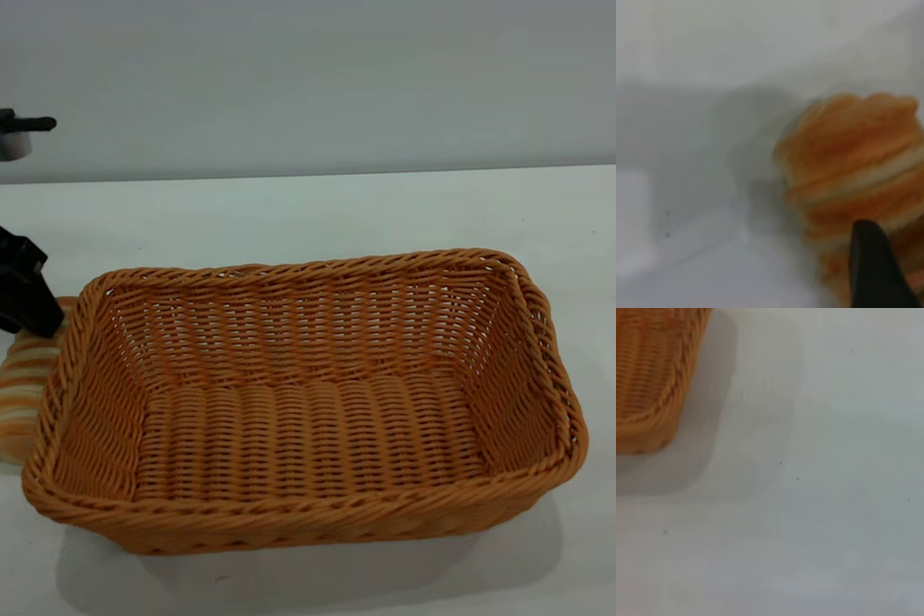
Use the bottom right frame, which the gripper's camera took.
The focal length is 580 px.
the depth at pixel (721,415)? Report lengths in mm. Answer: 506 millimeters.
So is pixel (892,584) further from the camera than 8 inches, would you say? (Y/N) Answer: Y.
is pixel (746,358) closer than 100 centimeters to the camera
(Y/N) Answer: Y.
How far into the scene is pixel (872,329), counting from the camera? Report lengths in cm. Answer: 54.8 centimeters.
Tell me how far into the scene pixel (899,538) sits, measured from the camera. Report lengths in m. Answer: 0.440 meters.
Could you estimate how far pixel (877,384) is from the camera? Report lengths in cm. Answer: 51.5 centimeters.
